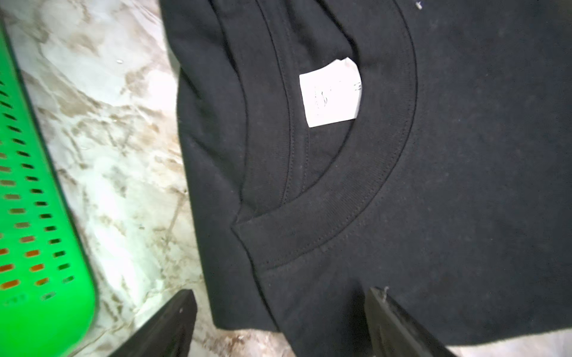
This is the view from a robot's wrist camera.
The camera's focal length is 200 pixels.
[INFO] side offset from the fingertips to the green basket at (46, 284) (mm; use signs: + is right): -128
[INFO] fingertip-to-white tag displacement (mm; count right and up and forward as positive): [+28, +83, +69]
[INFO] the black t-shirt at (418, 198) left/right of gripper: right
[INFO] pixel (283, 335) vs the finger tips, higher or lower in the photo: lower
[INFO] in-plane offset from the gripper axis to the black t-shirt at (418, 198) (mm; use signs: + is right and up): [+72, +33]
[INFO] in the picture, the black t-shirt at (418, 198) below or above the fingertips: above
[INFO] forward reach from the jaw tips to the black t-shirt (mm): 29
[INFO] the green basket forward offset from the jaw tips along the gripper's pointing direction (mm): 10
